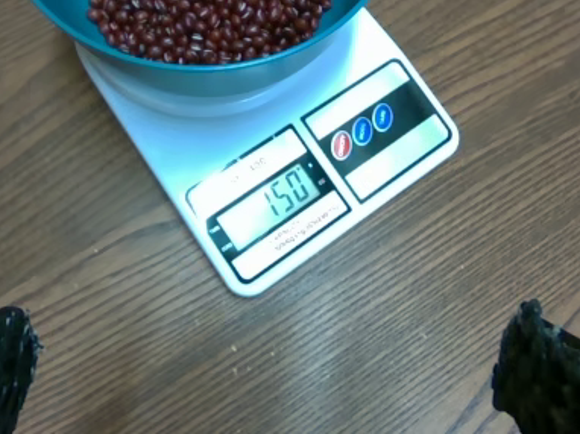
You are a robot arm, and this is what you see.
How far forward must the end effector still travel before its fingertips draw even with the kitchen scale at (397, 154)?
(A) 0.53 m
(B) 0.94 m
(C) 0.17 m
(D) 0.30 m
C
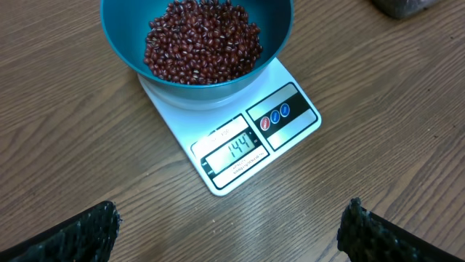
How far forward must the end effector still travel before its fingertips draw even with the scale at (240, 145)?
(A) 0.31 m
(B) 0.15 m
B
